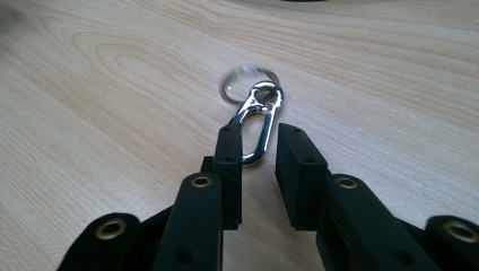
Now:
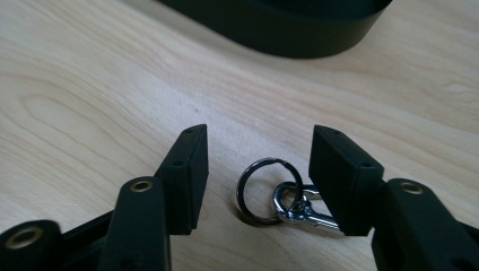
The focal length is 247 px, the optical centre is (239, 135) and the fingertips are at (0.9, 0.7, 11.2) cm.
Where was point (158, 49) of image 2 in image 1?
[204, 12]
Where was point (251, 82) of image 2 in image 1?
[279, 25]
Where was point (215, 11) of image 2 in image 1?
out of view
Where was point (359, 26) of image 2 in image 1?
out of view
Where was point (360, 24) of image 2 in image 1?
out of view
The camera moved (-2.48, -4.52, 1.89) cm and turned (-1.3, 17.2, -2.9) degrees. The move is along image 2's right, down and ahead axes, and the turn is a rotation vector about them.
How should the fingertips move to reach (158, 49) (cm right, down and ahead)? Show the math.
In image 1: (204, 12)
Lens distortion: small
Without the rotation = (204, 12) rotated by (1.3, -17.2, 2.9) degrees = (129, -11)
Shift in y = -11 - 49 = -60 px
Pixels from centre = -11 - 135 = -146 px
Depth = (focal length * move down - pixels from centre * move ahead) / shift = (247 * (-4.52) - (-146) * 1.89) / (-60) = (-1116.44 - (-275.94)) / (-60) = -840.5 / (-60) = 14.0 cm
Right of the camera = (x - centre x) * depth / focal length = (158 - 239) * 14.0 / 247 = -4.6 cm
Down from the camera = (y - centre y) * depth / focal length = (49 - 135) * 14.0 / 247 = -4.9 cm
From the fingertips = (right, down, depth) - fingertips = (-4.6, -4.9, 14.0) - (0.9, 0.7, 11.2) = (-5.5, -5.6, 2.8) cm
Between the fingers? no
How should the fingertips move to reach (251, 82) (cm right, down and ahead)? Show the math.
In image 1: (279, 25)
Lens distortion: small
Without the rotation = (279, 25) rotated by (1.3, -17.2, 2.9) degrees = (210, 19)
Shift in y = 19 - 82 = -63 px
Pixels from centre = 19 - 135 = -116 px
Depth = (focal length * move down - pixels from centre * move ahead) / shift = (247 * (-4.52) - (-116) * 1.89) / (-63) = (-1116.44 - (-219.24)) / (-63) = -897.2 / (-63) = 14.2 cm
Right of the camera = (x - centre x) * depth / focal length = (251 - 239) * 14.2 / 247 = 0.7 cm
Down from the camera = (y - centre y) * depth / focal length = (82 - 135) * 14.2 / 247 = -3.0 cm
From the fingertips = (right, down, depth) - fingertips = (0.7, -3.0, 14.2) - (0.9, 0.7, 11.2) = (-0.2, -3.7, 3.0) cm
Between the fingers? no
